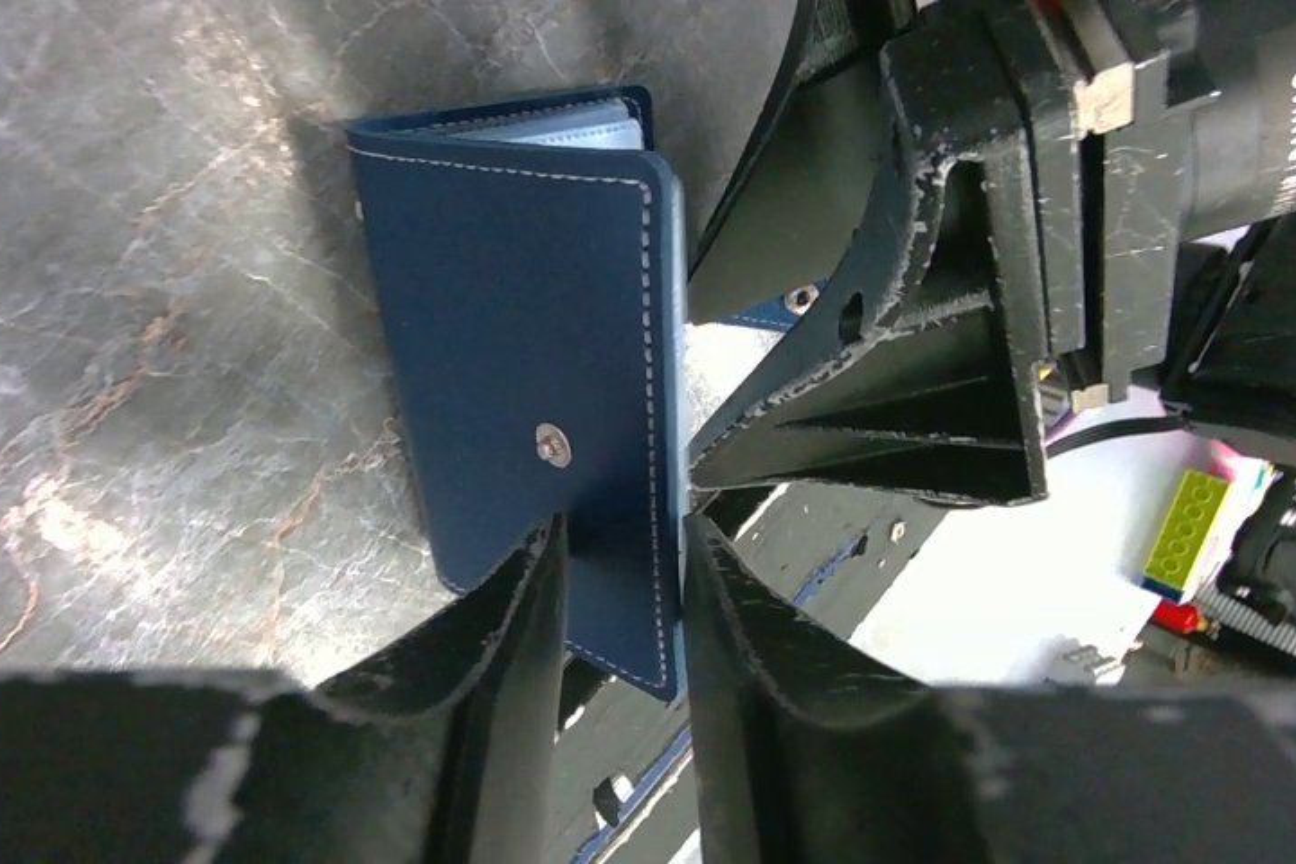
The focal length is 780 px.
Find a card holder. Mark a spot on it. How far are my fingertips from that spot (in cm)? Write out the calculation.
Where the fingertips would meet: at (623, 531), depth ≈ 14.9 cm
Card holder: at (522, 207), depth ≈ 12.8 cm
Ahead = object depth - fingertip depth = 12.8 - 14.9 = -2.1 cm
Right of the fingertips ≈ -1.6 cm
Down from the fingertips ≈ -5.6 cm
Distance = √(ahead² + right² + down²) = √((-2.1)² + (-1.6)² + (-5.6)²) = 6.2 cm
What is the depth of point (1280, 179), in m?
0.121
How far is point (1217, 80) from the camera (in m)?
0.113
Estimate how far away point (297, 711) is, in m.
0.036
